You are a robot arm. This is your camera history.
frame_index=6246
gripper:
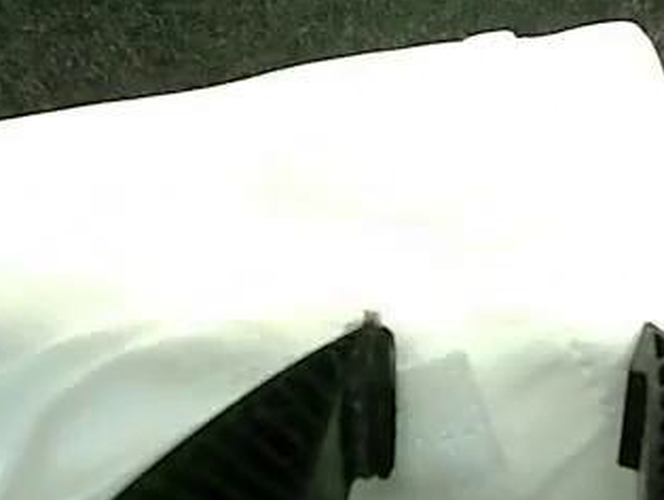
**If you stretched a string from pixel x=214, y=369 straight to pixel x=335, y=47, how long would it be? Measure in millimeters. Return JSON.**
{"answer_mm": 57}

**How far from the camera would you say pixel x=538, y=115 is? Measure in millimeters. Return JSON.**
{"answer_mm": 143}

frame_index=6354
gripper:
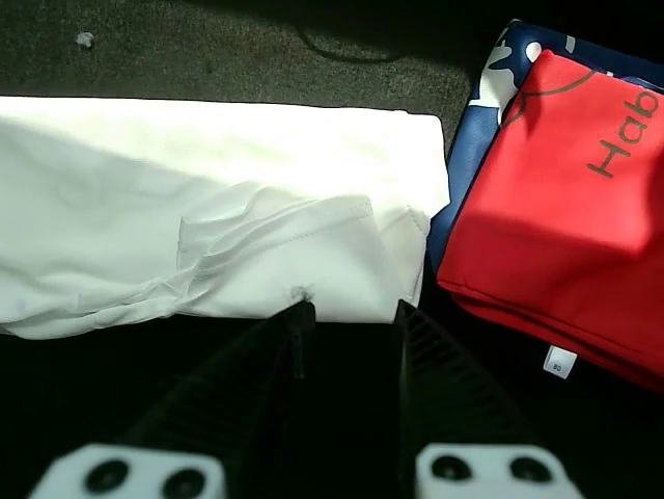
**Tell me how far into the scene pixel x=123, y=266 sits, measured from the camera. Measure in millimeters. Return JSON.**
{"answer_mm": 245}

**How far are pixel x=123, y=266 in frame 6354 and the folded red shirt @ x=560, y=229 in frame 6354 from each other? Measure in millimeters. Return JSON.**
{"answer_mm": 228}

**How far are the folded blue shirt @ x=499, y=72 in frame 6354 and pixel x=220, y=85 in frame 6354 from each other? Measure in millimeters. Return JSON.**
{"answer_mm": 161}

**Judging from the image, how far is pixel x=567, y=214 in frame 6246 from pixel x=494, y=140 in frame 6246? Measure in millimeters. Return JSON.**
{"answer_mm": 16}

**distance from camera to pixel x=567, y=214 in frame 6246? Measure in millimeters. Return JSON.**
{"answer_mm": 140}

